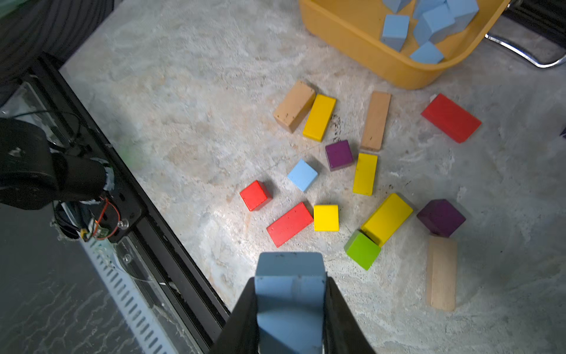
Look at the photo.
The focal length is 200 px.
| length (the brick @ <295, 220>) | 6.1 cm |
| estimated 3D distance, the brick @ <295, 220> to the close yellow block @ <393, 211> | 12.7 cm |
